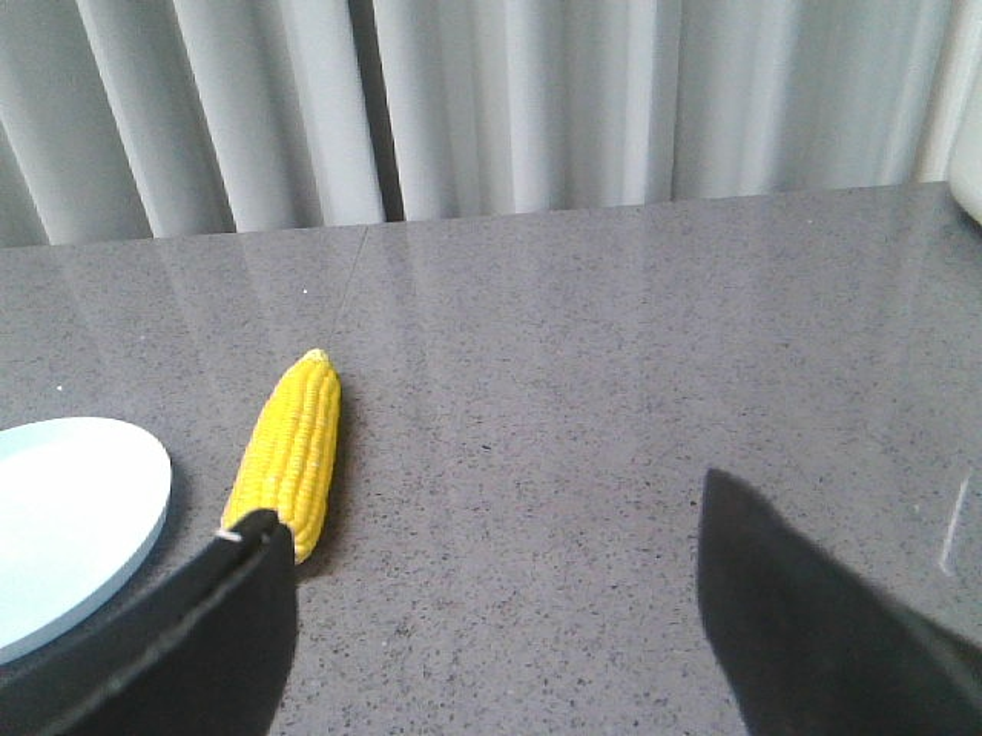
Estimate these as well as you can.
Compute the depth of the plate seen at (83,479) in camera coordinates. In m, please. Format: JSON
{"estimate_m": 0.463}
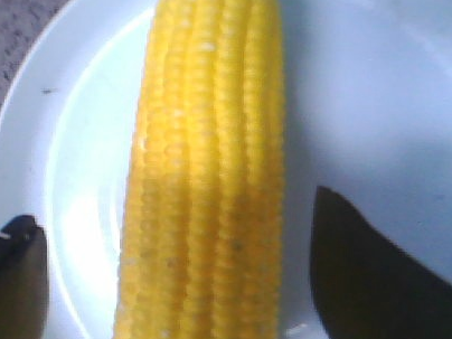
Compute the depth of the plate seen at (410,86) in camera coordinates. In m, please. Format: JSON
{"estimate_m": 0.176}
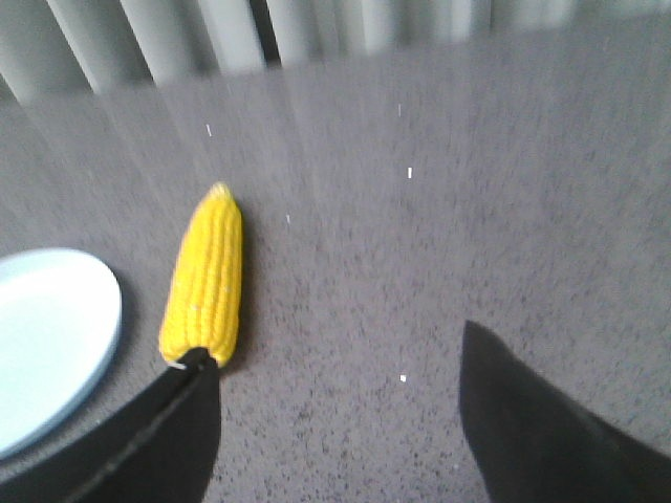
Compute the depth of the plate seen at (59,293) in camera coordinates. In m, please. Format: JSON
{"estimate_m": 0.430}
